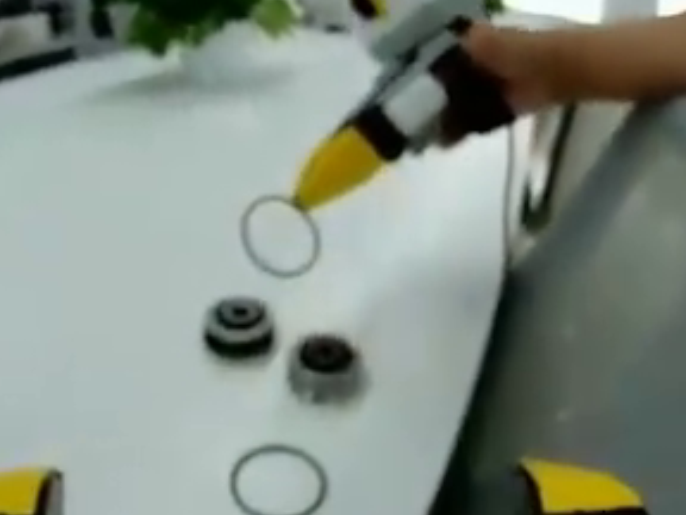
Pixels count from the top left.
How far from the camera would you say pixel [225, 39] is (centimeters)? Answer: 85.7 centimeters
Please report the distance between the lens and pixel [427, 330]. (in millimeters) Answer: 329 millimeters
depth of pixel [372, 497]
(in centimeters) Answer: 21.8 centimeters
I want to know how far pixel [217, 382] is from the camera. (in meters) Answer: 0.271 meters
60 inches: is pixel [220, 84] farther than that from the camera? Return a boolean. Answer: False
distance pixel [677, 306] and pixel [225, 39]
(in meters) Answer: 0.857 meters
